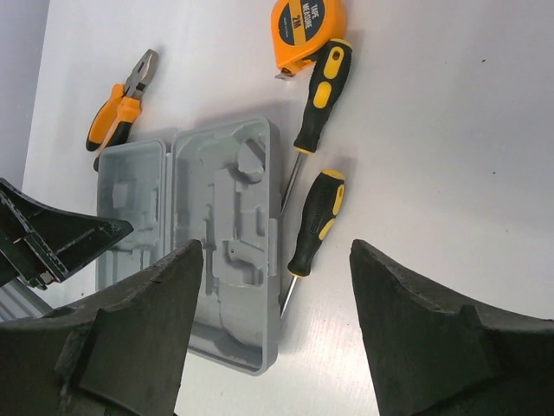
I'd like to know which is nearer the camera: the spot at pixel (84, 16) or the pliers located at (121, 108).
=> The pliers located at (121, 108).
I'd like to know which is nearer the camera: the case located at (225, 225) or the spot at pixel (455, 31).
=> The spot at pixel (455, 31).
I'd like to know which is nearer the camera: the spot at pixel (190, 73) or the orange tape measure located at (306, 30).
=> The orange tape measure located at (306, 30).
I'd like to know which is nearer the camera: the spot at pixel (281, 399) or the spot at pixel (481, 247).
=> The spot at pixel (481, 247).
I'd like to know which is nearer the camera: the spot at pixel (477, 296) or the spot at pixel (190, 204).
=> The spot at pixel (477, 296).
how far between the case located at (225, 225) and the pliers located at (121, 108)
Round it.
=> Around 20 centimeters.
